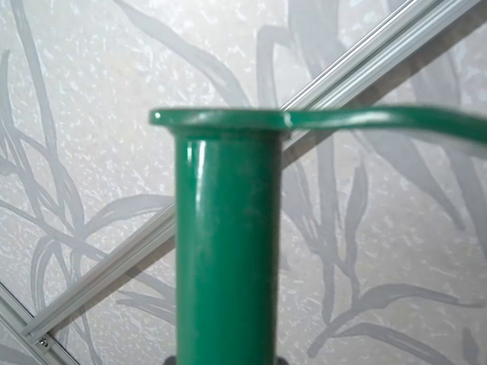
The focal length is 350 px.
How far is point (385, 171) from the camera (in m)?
0.34
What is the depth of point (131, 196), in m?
0.47
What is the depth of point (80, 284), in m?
0.51
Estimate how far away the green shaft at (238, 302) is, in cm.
7.4
